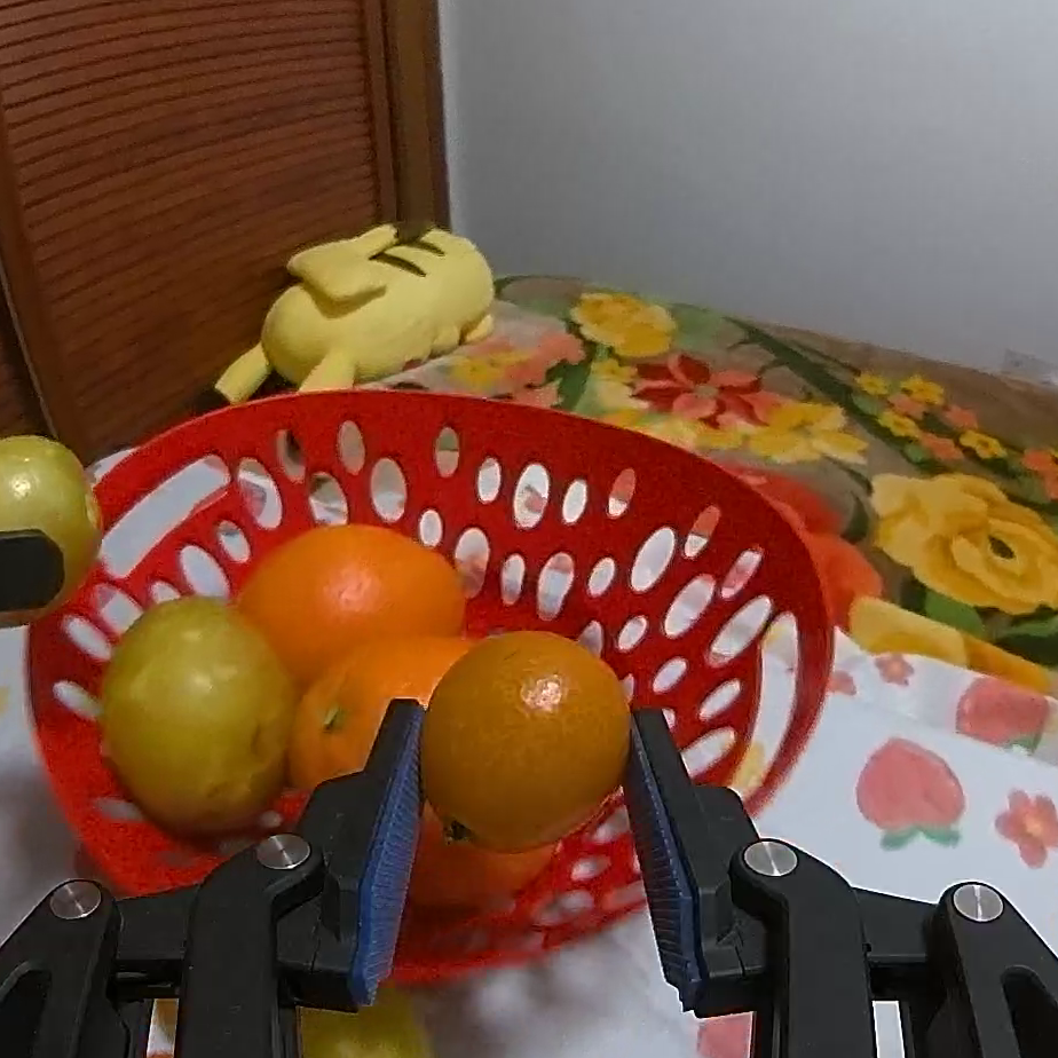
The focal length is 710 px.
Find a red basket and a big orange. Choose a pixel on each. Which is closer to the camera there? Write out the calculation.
Red basket: pixel (589, 530), depth ≈ 28.6 cm
Big orange: pixel (526, 737), depth ≈ 10.5 cm
Compare the depths: 10.5 < 28.6
Closer to the camera: big orange
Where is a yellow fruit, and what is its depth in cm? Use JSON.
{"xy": [10, 484], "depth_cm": 13.0}
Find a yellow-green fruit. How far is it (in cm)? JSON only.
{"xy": [195, 721], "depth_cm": 16.4}
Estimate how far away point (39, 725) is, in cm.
15.8
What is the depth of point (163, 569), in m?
0.246
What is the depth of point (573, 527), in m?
0.291
